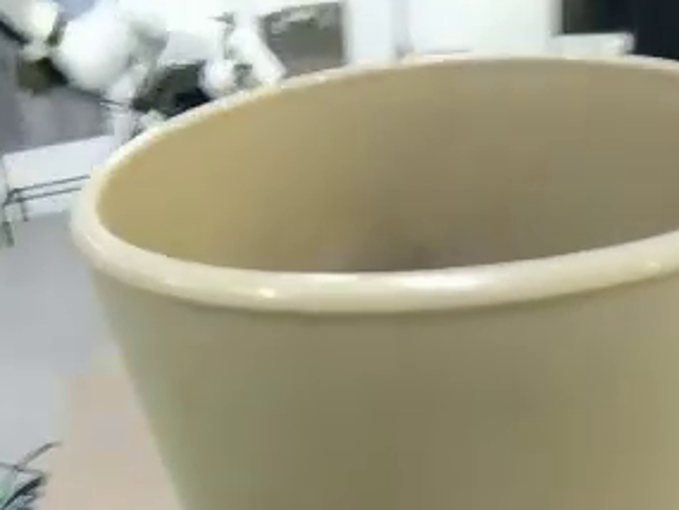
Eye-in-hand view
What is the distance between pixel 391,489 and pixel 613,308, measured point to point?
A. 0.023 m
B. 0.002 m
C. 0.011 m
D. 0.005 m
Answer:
A. 0.023 m
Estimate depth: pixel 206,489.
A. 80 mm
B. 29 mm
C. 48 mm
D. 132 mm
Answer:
A. 80 mm
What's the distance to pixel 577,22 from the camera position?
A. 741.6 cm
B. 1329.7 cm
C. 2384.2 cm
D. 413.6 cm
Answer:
D. 413.6 cm
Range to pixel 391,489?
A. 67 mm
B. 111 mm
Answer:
A. 67 mm
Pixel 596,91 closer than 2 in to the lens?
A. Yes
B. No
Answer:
B. No
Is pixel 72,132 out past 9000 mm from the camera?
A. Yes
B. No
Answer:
B. No
